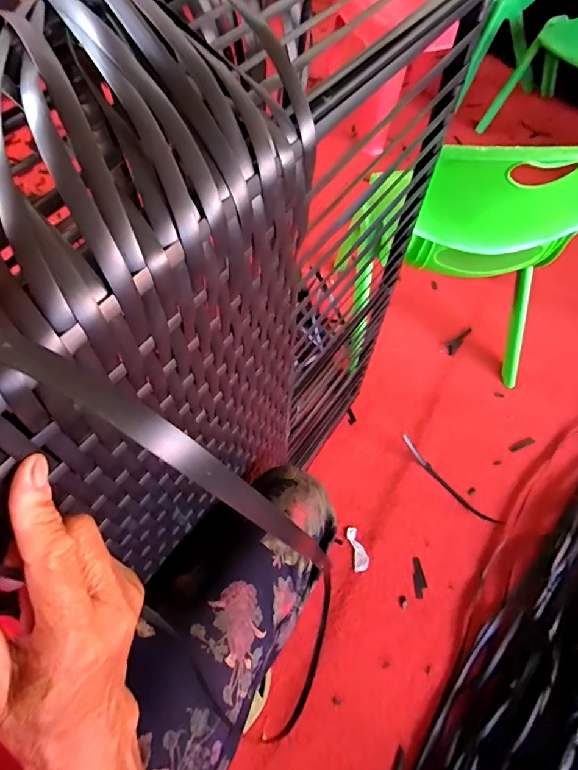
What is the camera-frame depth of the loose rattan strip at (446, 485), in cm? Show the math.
Edge pixels: (402, 436), (498, 524)
True size across the line of sight: about 23.6 cm
Apparent size = sqrt((498 - 402)^2 + (524 - 436)^2) = 130 px
Focal length: about 450 px
Distance = focal length * true size / apparent size = 450 * 23.6 / 130 = 81.7 cm
